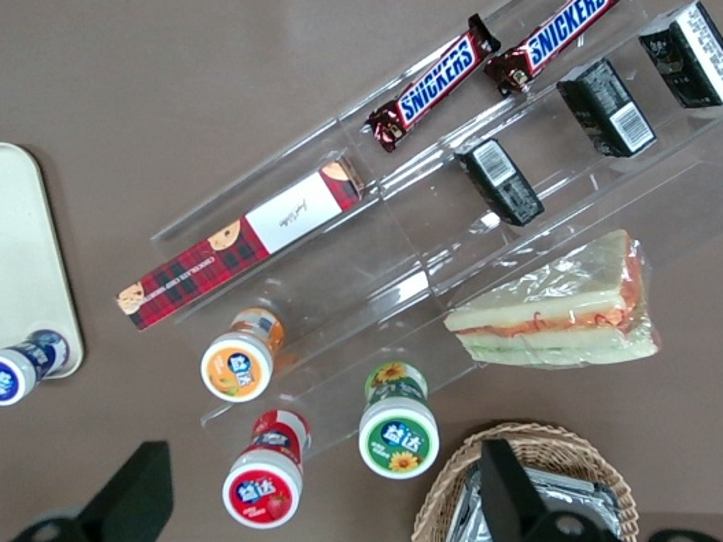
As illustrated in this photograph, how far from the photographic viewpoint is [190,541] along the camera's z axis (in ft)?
2.183

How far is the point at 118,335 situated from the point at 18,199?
181mm

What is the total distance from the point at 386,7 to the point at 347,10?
37 millimetres

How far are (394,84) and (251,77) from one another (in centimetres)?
14.3

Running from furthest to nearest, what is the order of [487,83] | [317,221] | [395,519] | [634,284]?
[395,519]
[487,83]
[317,221]
[634,284]

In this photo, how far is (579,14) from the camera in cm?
45.3

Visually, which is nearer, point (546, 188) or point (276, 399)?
point (276, 399)

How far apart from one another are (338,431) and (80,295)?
34.5 cm

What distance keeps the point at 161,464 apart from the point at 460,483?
0.493 meters

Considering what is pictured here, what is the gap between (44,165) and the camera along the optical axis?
0.557 meters

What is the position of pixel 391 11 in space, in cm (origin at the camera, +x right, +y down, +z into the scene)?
(2.9, -25.0, 50.2)

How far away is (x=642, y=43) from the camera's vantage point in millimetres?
411

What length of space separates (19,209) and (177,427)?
0.301m

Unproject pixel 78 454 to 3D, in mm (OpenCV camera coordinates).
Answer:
(-344, 224, 643)

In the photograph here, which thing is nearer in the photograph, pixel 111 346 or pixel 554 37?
pixel 554 37

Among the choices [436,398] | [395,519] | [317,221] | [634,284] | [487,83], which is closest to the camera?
[634,284]

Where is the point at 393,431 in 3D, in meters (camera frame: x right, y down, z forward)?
(0.021, 0.108, 0.359)

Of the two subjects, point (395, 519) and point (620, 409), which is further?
point (395, 519)

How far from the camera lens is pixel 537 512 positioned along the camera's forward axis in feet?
0.343

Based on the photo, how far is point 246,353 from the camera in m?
0.412

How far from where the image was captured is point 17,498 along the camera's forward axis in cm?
66.3

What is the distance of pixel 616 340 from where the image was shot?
320 millimetres

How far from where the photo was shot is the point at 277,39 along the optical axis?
1.686 ft
